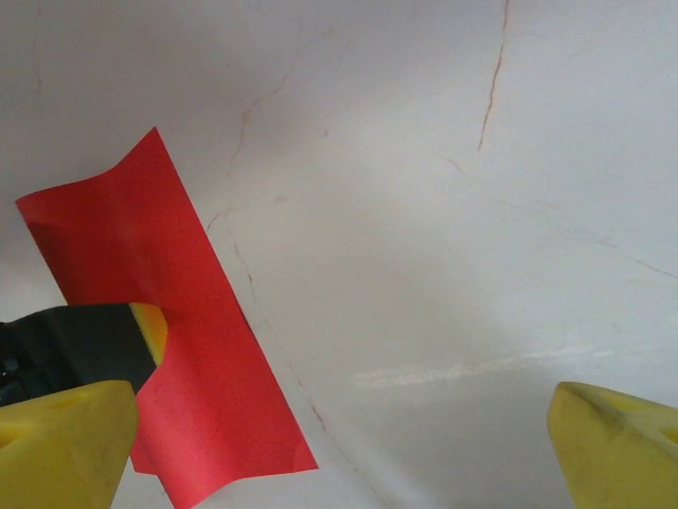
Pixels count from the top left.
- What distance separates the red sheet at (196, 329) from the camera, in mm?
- 235 millimetres
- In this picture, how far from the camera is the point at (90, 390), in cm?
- 8.4 centimetres
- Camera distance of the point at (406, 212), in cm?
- 16.0 centimetres
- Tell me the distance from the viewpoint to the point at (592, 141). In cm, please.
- 12.6 centimetres
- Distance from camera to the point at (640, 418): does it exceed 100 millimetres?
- No
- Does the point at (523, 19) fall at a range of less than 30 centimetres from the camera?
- Yes
